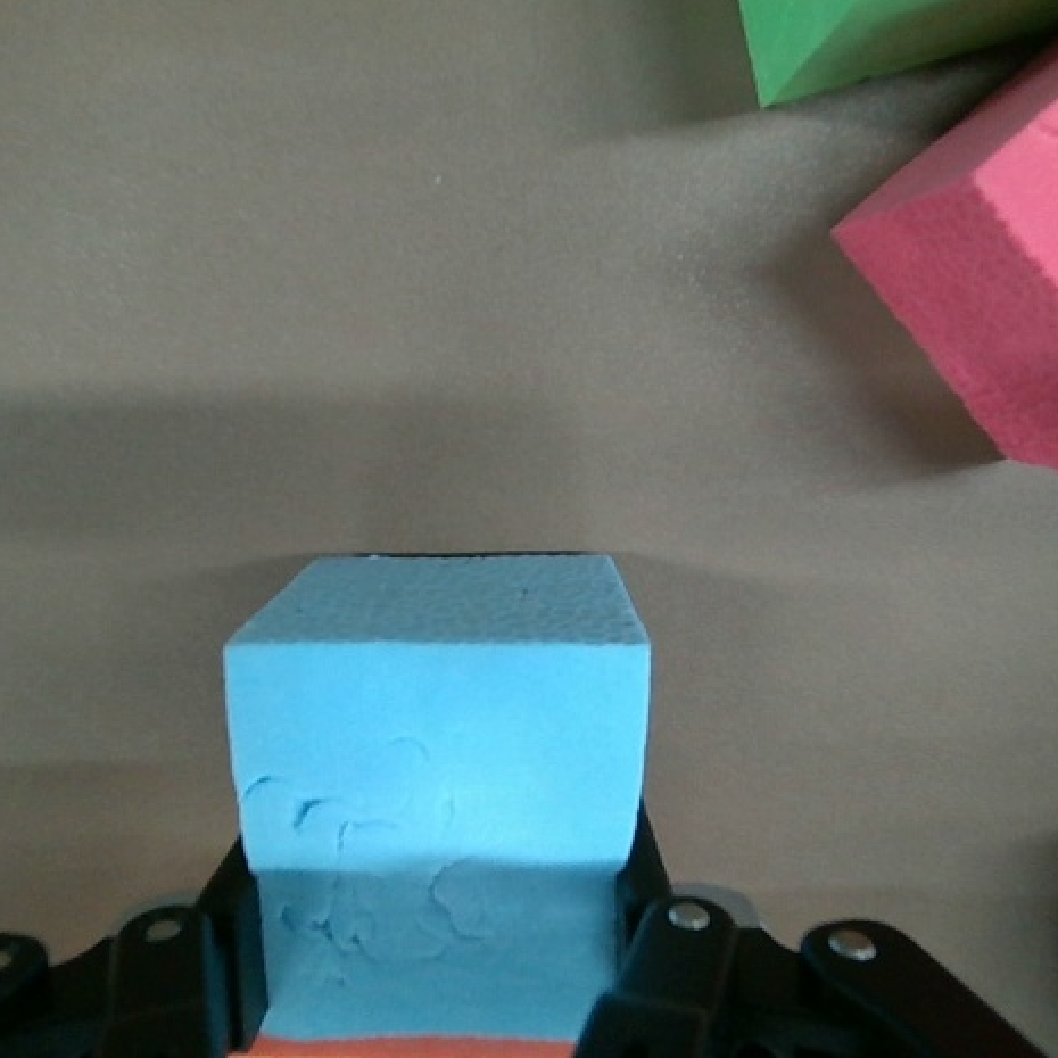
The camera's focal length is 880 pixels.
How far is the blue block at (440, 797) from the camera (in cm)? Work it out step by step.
Actual size ≈ 5.7 cm
Opposite edges: (240, 797), (640, 797)
Size in pixels = 640 - 240 = 400 px
Depth = focal length * actual size / size in pixels = 880 * 5.7 / 400 = 12.5 cm
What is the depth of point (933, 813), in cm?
19.4
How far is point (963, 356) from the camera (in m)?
0.159
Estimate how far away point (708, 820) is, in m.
0.197
